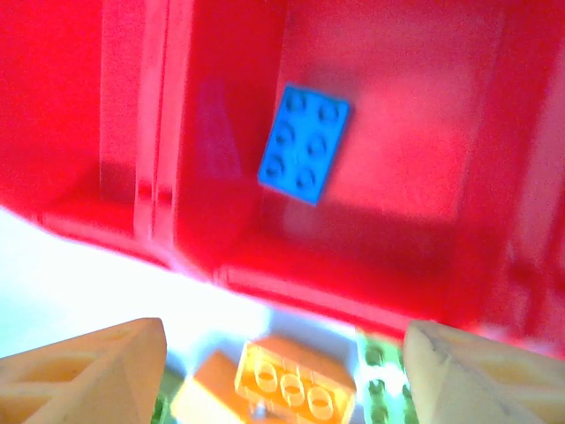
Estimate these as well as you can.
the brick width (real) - 3.3 cm
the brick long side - 5.0 cm
